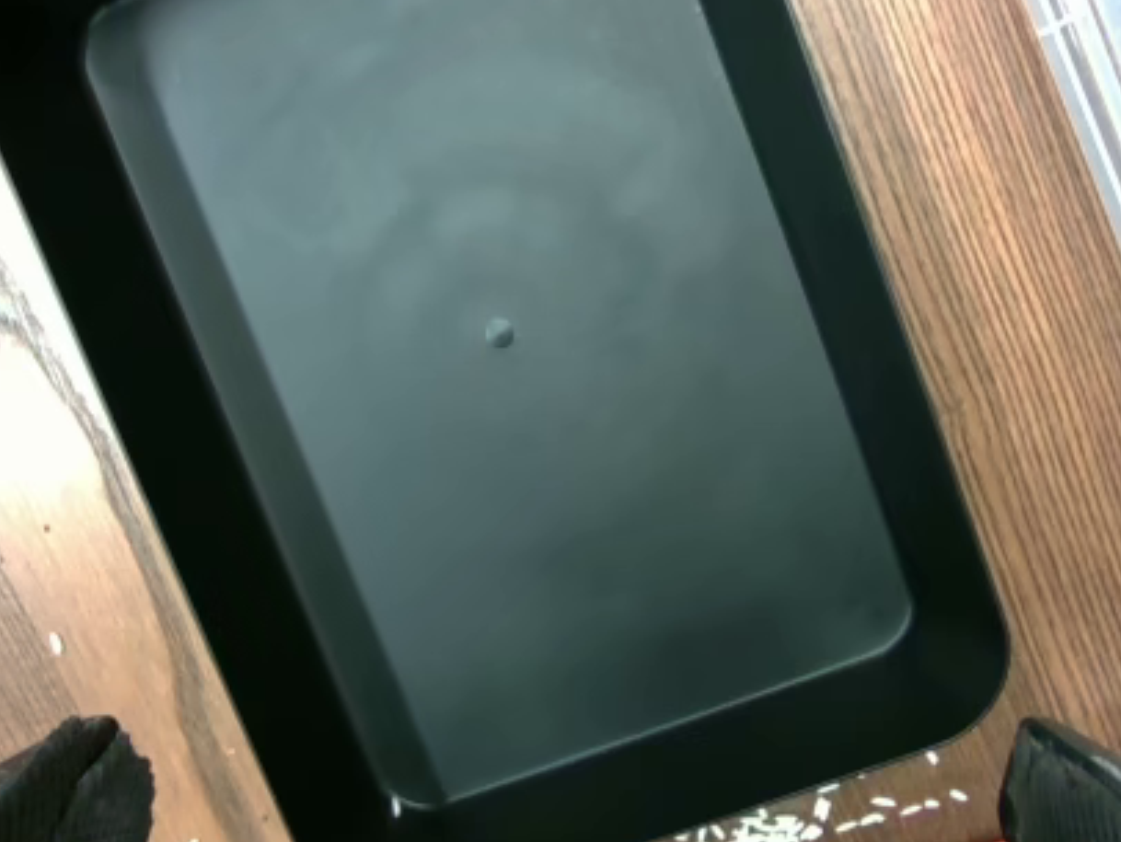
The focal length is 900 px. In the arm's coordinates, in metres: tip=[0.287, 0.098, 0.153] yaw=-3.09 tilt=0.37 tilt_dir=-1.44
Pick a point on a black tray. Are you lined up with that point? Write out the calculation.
Black tray: pixel (479, 305)
Going straight down, the gripper lands at: (589, 519)
Offset right in the image ≈ -0.031 m
Offset up in the image ≈ 0.061 m
Image right, in the arm's axes = (cos(yaw), sin(yaw)) = (cos(-3.09), sin(-3.09)) = (-0.999, -0.052)
Image up, in the arm's axes = (-sin(yaw), cos(yaw)) = (0.052, -0.999)
Move = offset right · image right + offset up · image up = -0.031 · (-0.999, -0.052) + 0.061 · (0.052, -0.999) = (0.034, -0.059) m
Goal = tip + move = (0.287, 0.098) + (0.034, -0.059) = (0.321, 0.039) m
Length of the move = √(0.034² + (-0.059)²) = 0.068 m
Lined up (within 0.02 m)? 0.068 ≥ 0.02, so no
